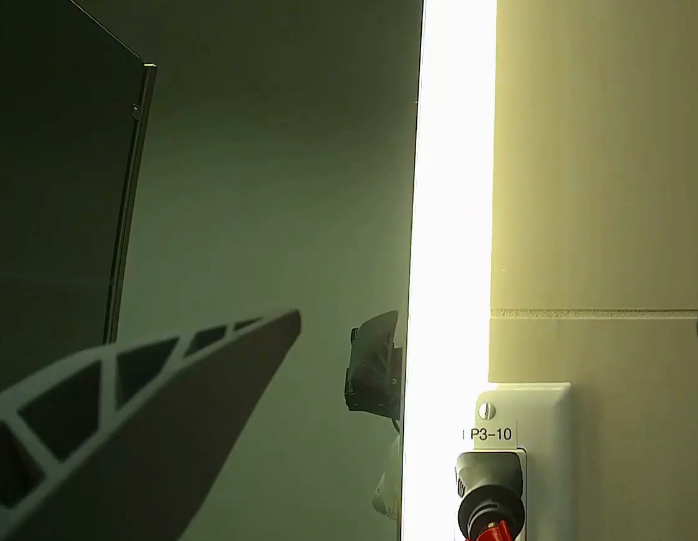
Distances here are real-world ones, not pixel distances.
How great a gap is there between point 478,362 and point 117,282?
4.479ft

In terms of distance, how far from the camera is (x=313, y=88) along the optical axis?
153.8 cm

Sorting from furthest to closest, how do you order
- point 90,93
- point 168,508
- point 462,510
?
point 90,93 → point 462,510 → point 168,508

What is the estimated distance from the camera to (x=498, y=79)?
0.274 meters

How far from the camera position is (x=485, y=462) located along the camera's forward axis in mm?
245

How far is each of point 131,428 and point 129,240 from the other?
1558mm

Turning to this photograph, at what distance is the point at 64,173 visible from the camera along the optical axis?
123.9 centimetres

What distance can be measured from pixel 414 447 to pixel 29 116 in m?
1.099

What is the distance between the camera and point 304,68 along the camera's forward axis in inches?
60.95

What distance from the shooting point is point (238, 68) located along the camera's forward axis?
1.570 m

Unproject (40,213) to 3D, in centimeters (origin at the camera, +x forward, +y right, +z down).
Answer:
(118.9, -58.1, -9.7)

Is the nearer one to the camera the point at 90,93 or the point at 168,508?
the point at 168,508

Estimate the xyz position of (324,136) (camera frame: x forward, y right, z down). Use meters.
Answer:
(1.517, -0.071, -0.325)

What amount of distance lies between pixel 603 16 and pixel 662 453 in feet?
0.687

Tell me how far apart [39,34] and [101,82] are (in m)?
0.217

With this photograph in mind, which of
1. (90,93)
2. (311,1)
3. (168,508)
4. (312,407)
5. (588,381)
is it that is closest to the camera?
(168,508)

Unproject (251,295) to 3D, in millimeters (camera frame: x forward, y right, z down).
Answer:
(1494, -229, 63)

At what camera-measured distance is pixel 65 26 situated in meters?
1.167

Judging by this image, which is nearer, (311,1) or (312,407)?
(312,407)

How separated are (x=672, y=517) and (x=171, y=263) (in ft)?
4.610

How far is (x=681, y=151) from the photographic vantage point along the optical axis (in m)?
0.257

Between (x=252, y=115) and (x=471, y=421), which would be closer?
(x=471, y=421)

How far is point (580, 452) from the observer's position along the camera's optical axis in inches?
10.14
